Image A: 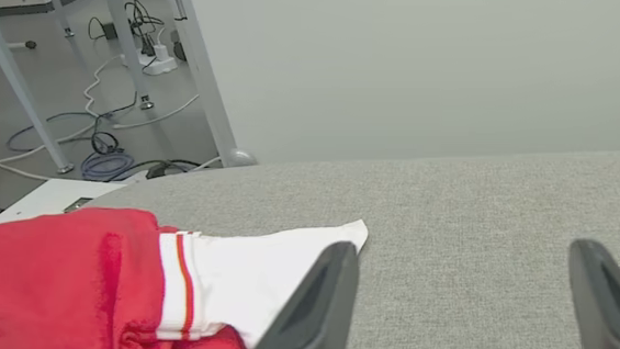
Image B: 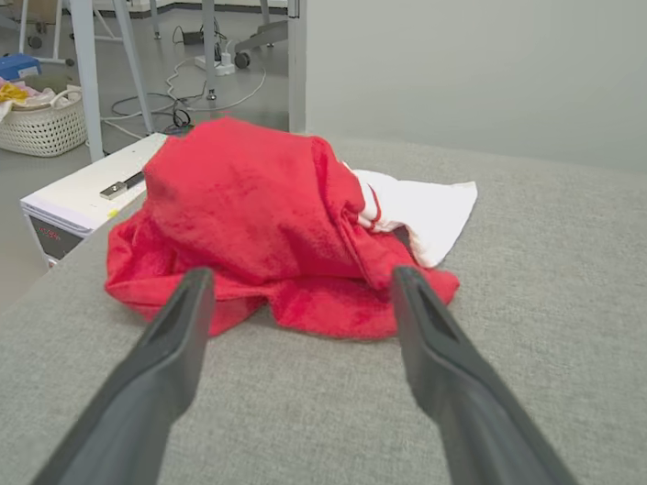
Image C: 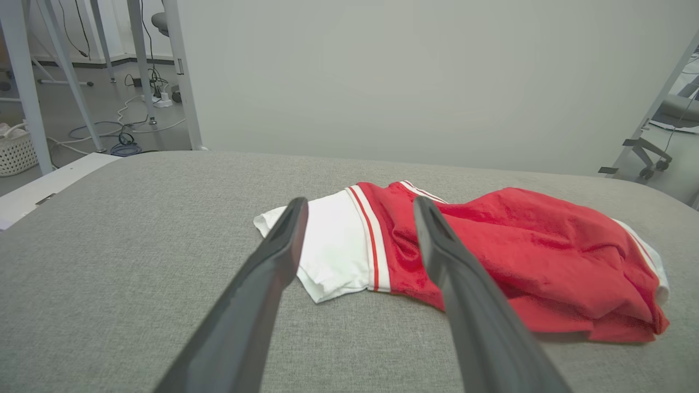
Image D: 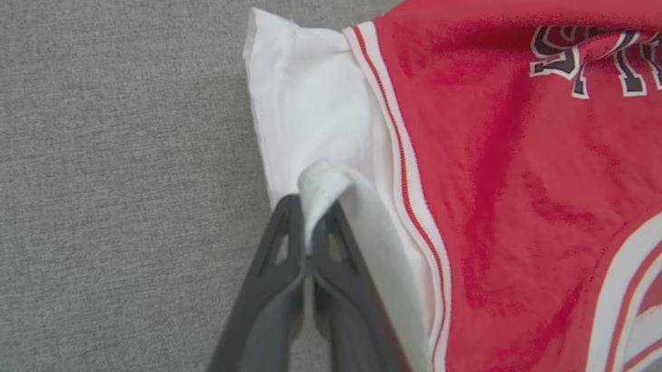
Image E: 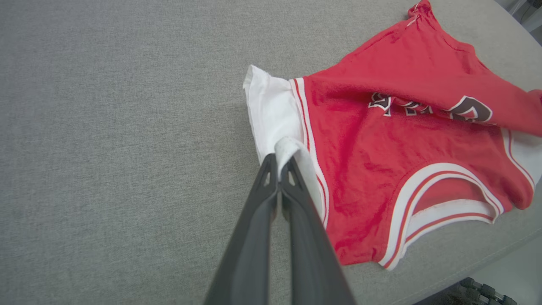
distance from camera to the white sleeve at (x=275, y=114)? roughly 157 millimetres
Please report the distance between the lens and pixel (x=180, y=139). roughly 184 millimetres
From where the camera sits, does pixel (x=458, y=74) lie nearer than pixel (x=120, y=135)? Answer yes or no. no
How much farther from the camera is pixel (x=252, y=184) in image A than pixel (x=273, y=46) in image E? 231 millimetres
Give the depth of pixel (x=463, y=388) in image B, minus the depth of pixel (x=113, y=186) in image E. -90 millimetres
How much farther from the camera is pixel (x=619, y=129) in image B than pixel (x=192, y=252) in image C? 380 millimetres
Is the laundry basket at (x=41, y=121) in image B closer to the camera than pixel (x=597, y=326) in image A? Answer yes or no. no
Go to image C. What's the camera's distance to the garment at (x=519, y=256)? roughly 227 millimetres
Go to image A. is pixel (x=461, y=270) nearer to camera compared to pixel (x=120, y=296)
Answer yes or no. no
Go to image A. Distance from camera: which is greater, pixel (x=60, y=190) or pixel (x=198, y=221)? pixel (x=60, y=190)
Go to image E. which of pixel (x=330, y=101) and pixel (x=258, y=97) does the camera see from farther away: pixel (x=330, y=101)
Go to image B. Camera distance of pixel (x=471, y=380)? roughly 74 millimetres
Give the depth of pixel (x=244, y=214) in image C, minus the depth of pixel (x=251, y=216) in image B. 66 millimetres
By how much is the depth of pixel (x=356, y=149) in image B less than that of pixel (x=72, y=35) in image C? 1565 millimetres
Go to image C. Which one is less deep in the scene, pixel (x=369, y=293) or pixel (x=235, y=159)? pixel (x=369, y=293)
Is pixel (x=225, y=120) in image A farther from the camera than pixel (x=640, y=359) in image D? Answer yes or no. yes
